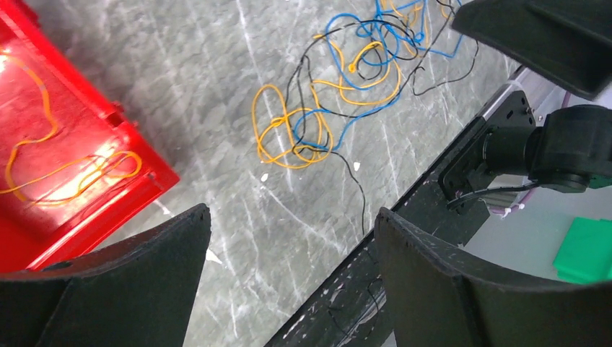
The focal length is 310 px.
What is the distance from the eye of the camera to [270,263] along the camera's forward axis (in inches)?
12.41

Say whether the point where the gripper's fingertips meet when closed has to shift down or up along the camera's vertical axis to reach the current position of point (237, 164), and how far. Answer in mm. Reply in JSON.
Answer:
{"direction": "up", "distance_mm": 28}

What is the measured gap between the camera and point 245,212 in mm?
298

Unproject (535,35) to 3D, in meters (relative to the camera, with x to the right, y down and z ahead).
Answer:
(0.117, -0.071, 0.156)

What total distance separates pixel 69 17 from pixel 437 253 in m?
0.289

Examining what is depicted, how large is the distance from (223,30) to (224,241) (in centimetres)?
19.1

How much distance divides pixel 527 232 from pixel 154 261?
1.865 ft

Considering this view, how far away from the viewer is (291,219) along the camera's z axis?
320 millimetres

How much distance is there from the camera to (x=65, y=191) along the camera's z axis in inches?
9.23

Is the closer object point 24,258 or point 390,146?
point 24,258

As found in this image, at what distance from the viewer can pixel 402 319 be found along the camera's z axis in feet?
0.347

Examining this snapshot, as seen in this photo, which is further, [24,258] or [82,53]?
[82,53]

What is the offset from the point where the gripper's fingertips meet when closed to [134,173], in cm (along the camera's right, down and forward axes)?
(-11.1, -1.9, 6.2)

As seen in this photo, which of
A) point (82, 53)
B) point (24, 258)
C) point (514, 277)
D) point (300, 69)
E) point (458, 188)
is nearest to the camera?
point (514, 277)

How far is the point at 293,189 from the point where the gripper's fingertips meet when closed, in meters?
0.168

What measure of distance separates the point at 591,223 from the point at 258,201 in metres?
0.581

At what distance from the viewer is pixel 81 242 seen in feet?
0.694

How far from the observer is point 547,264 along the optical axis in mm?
528

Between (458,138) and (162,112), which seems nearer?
(162,112)

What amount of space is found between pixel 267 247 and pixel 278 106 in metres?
0.139

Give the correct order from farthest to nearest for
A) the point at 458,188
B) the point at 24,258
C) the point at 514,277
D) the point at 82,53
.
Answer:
the point at 458,188 → the point at 82,53 → the point at 24,258 → the point at 514,277

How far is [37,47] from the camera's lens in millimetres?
162

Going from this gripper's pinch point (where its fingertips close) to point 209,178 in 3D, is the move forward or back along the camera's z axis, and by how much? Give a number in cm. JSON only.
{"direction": "forward", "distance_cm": 13.2}

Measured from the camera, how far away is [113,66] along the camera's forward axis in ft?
0.794

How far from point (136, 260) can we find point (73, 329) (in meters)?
0.023

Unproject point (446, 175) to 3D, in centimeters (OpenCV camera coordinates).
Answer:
(18.0, 0.0, 39.5)

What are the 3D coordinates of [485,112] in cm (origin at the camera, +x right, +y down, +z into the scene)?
(24.8, -8.7, 42.6)
